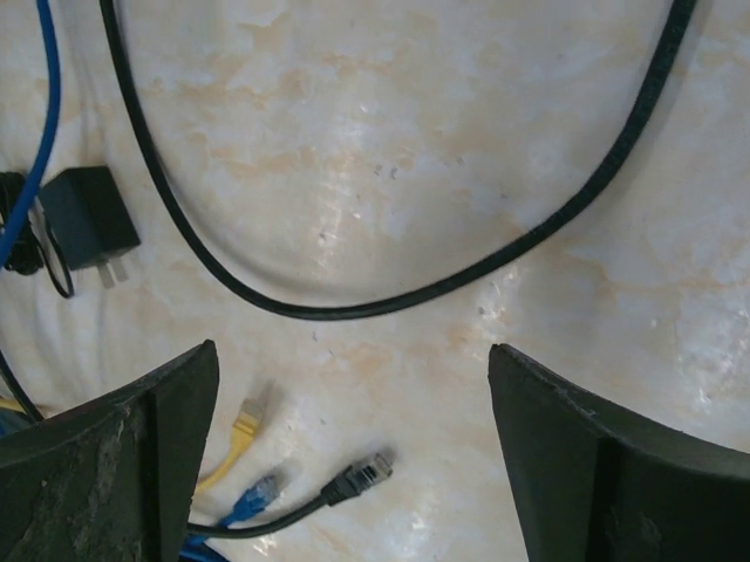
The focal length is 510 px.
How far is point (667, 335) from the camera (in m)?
0.180
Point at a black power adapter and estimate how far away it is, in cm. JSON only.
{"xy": [87, 217], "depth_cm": 26.4}
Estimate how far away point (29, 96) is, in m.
0.297
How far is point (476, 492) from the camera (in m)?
0.230
